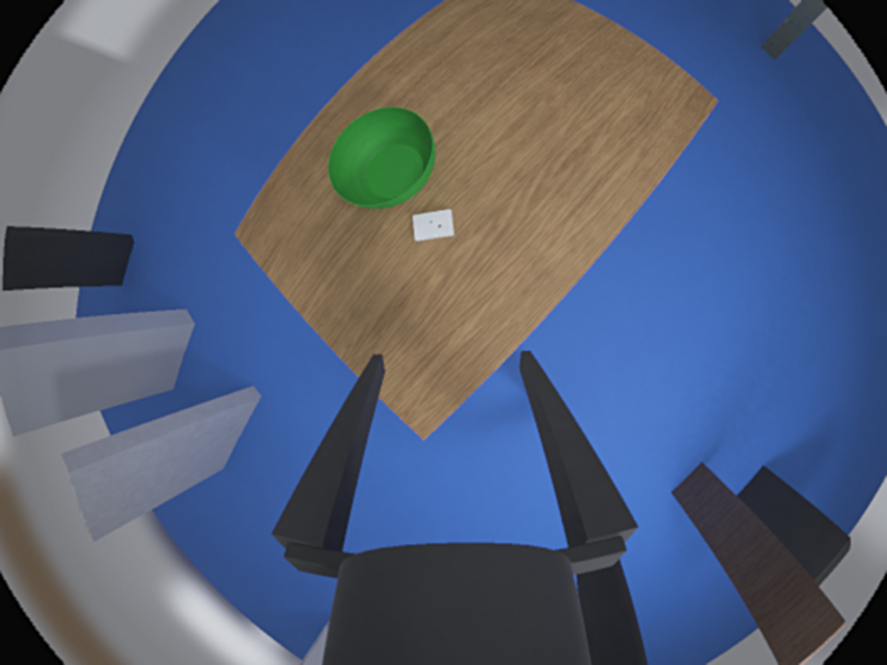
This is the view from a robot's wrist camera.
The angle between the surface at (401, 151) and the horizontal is 2°.
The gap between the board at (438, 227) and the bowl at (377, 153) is 2.7 cm.
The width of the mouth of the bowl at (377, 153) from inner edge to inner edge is 17.3 cm.
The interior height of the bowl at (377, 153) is 7.4 cm.
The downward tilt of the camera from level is 77°.
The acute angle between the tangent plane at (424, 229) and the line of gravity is 89°.
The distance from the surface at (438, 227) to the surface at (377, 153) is 18.9 cm.
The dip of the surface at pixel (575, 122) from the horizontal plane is 0°.
